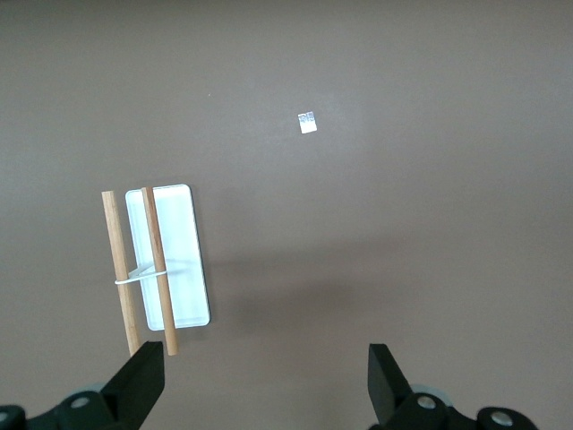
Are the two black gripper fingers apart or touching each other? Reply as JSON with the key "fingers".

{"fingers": "apart"}

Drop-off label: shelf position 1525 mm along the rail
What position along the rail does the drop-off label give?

The label gives a position of 1525 mm along the rail.

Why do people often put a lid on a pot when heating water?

A lid traps heat and steam, so the water boils sooner.

In this picture, how far from the camera is the plain brown tabletop @ (403, 224)? No need to be exact. Don't use digits.

fifty-seven centimetres

The plain brown tabletop @ (403, 224) to the small white paper tag @ (308, 122), how far? No need to be exact. Don't use digits.

twenty-three centimetres

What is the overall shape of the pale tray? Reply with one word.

Rectangular

Is it more than 30 centimetres from the camera to the white rectangular plastic tray @ (183, 260)?

yes

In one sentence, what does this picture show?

A pale tray with two wooden sticks joined by a white band sits on a plain brownish-grey surface, with a small white tag further off and two black gripper fingers at the bottom edge.

